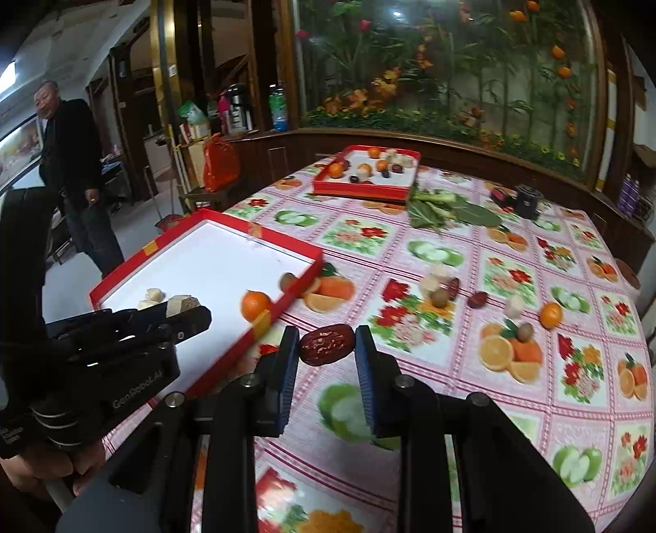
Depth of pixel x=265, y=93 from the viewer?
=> 126.8 centimeters
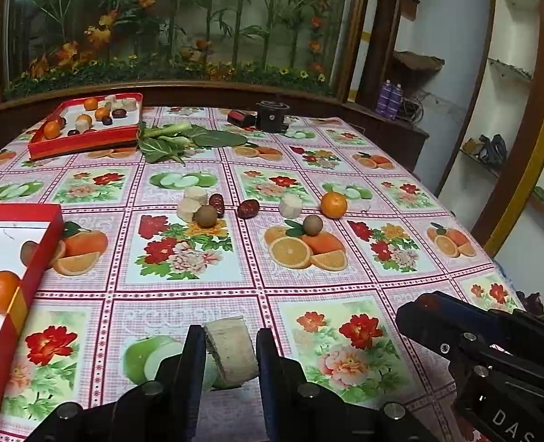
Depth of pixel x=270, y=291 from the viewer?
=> 22.7 centimeters
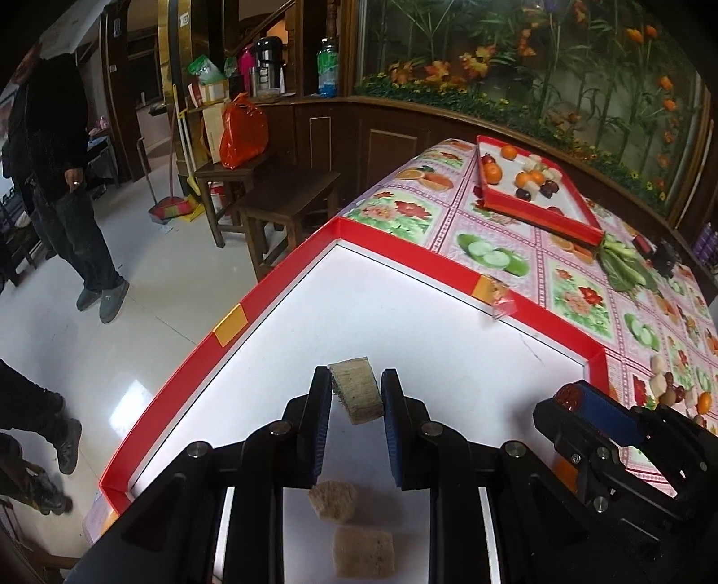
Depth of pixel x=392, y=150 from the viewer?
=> 114.2 centimeters
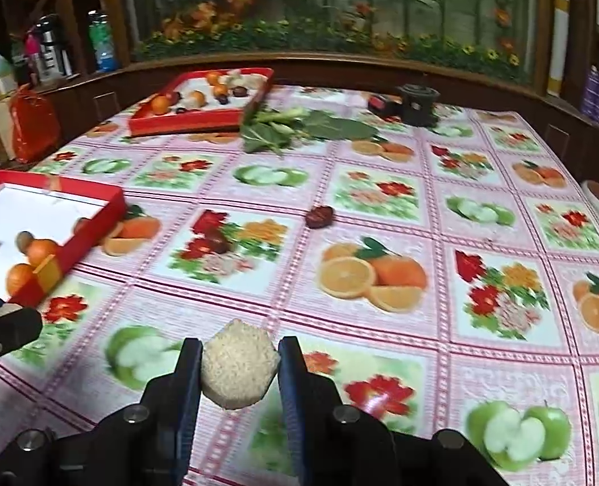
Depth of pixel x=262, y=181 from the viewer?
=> 37.5 centimeters
